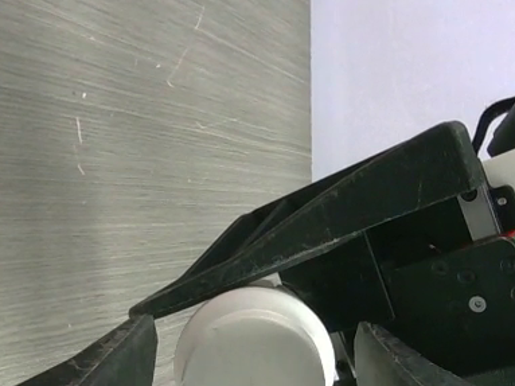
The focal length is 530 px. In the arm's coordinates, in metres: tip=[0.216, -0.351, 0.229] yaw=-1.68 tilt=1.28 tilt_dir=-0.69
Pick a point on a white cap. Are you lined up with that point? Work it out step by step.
White cap: at (253, 357)
Spot straight below the gripper: (253, 330)
Error right in the image ≈ -0.007 m
Error up in the image ≈ -0.006 m
Image right, in the arm's axes = (cos(yaw), sin(yaw)) = (cos(-1.68), sin(-1.68)) = (-0.109, -0.994)
Image up, in the arm's axes = (-sin(yaw), cos(yaw)) = (0.994, -0.109)
Move = error right * image right + error up * image up = -0.007 * (-0.109, -0.994) + (-0.006) * (0.994, -0.109) = (-0.005, 0.008) m
Target = tip + move = (0.216, -0.351) + (-0.005, 0.008) = (0.211, -0.343) m
Length of the move = sqrt((-0.005)^2 + 0.008^2) = 0.009 m
Lined up (within 0.02 m)? 0.009 < 0.02, so yes
